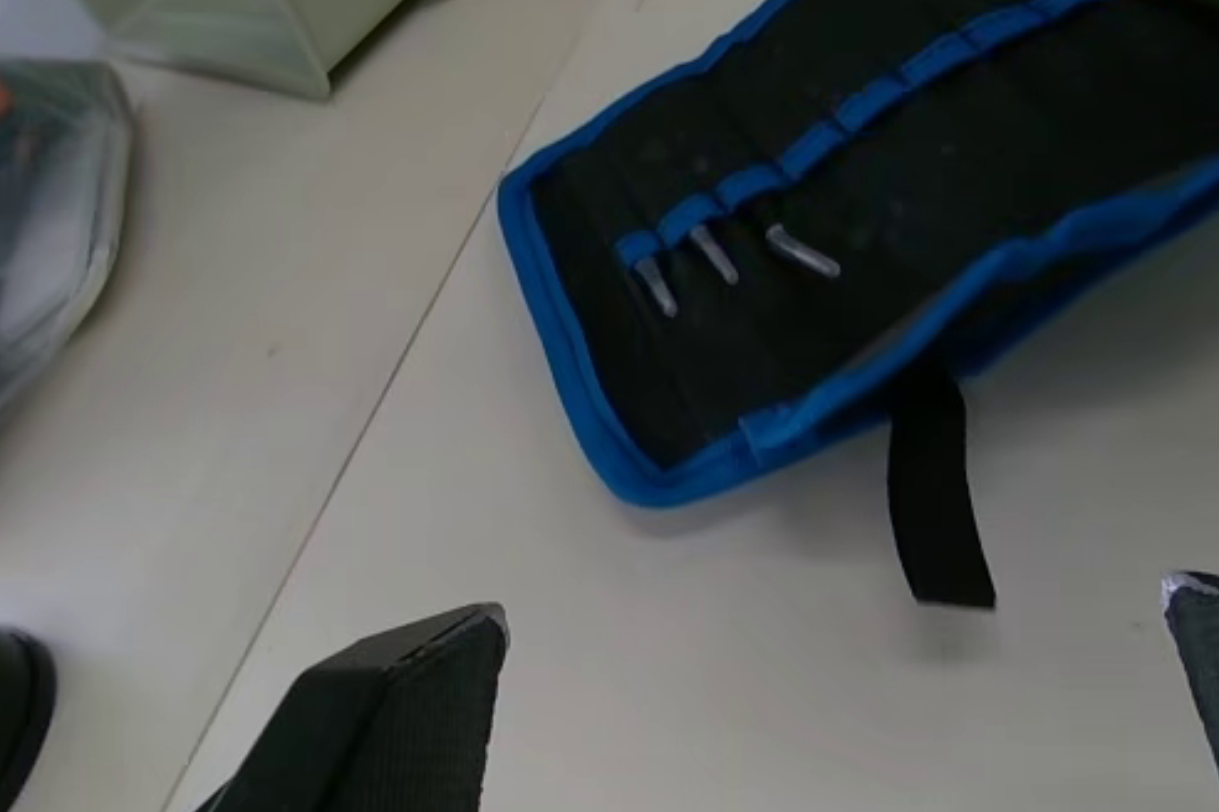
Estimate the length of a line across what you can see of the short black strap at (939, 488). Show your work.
True size ≈ 1.4 cm
Edge pixels: (890, 497), (968, 484)
Apparent size = √((968 - 890)² + (497 - 484)²) = 79 px
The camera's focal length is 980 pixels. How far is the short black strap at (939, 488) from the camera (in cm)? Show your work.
Distance = focal length × true size / apparent size = 980 × 1.4 / 79 = 17.4 cm
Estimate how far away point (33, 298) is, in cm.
33.3
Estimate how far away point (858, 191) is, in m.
0.231
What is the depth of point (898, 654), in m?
0.176
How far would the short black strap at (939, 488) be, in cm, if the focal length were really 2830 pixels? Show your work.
Distance = focal length × true size / apparent size = 2830 × 1.4 / 79 = 50.2 cm
